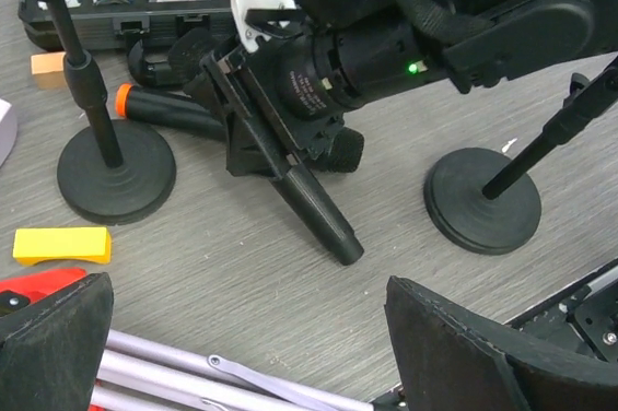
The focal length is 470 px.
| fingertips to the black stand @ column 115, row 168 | 32.0 centimetres |
